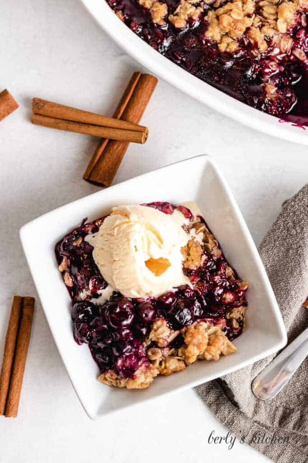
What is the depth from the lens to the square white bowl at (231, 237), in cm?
62.1
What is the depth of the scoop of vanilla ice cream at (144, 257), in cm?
61.4
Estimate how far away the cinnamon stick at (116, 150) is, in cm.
66.6
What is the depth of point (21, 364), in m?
0.653
